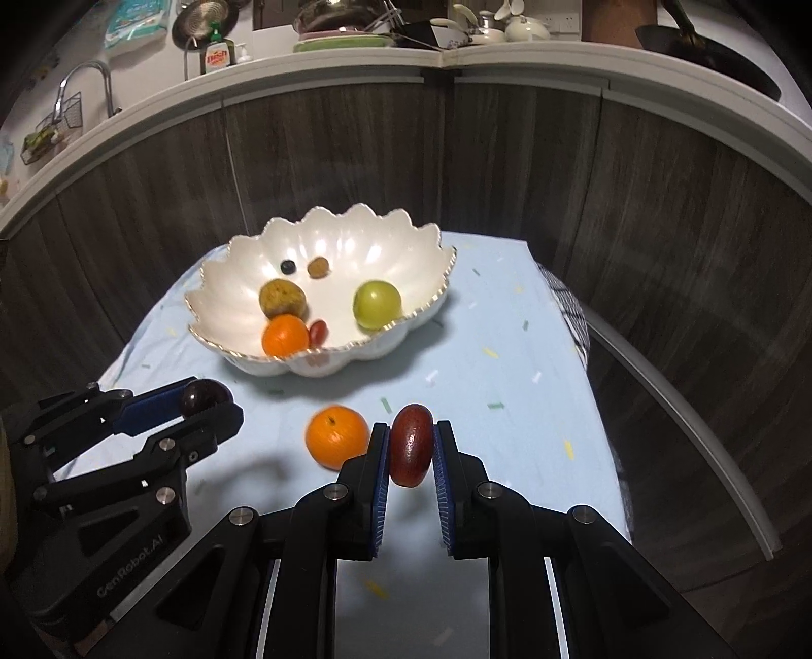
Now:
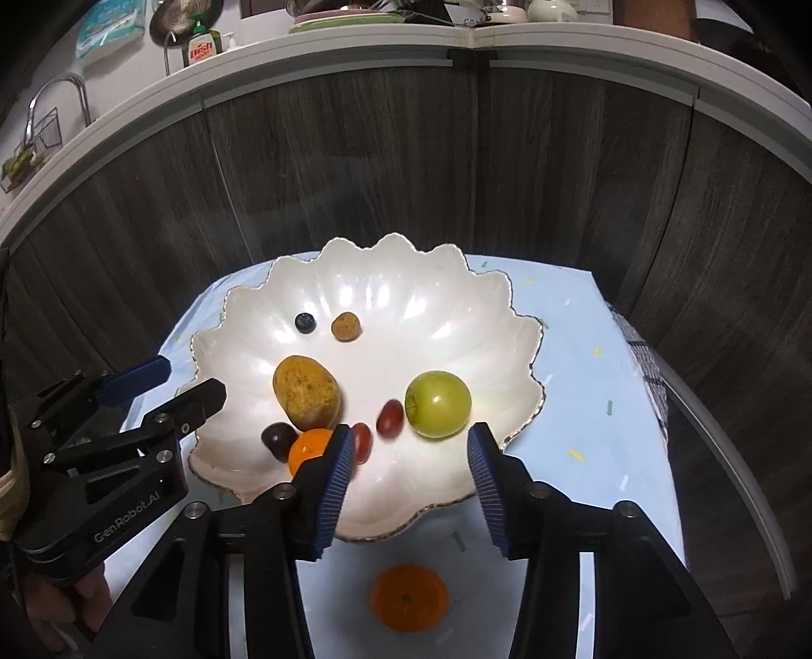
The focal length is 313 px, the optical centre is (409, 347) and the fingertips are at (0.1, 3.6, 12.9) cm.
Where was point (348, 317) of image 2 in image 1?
[321, 260]
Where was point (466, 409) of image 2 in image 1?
[396, 306]
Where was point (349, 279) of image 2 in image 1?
[324, 235]
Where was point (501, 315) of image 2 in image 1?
[432, 254]
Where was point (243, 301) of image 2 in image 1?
[242, 245]
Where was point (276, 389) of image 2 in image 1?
[261, 297]
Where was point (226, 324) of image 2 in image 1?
[228, 259]
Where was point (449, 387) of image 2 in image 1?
[383, 287]
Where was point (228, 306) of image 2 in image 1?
[230, 247]
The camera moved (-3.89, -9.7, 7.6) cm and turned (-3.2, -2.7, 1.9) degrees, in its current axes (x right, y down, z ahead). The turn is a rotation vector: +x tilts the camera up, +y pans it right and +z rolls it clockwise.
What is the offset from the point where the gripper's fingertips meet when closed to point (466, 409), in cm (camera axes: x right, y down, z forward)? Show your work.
In image 1: (396, 306)
Lens distortion: small
With the camera's turn undone = (396, 306) rotated by (3.2, 2.7, -1.9) degrees = (409, 288)
Shift in y = 288 - 409 = -121 px
Pixels from centre = 288 - 347 = -59 px
Depth = (focal length * move down - pixels from centre * move ahead) / shift = (313 * (-9.7) - (-59) * 7.6) / (-121) = (-3036.1 - (-448.4)) / (-121) = -2587.7 / (-121) = 21.4 cm
Right of the camera ~ 4.0 cm
Down from the camera ~ 4.4 cm
From the fingertips = (right, down, depth) - fingertips = (4.0, 4.4, 21.4) - (0.1, 3.6, 12.9) = (3.9, 0.8, 8.5) cm
Would closing now pinch that exact spot? no
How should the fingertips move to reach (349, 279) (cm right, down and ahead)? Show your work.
In image 1: (324, 235)
Lens distortion: too large to triangulate
Depth ~ 31.6 cm
Right of the camera ~ -6.2 cm
Down from the camera ~ -7.1 cm
From the fingertips = (right, down, depth) - fingertips = (-6.2, -7.1, 31.6) - (0.1, 3.6, 12.9) = (-6.3, -10.7, 18.7) cm
Would closing now pinch that exact spot? no
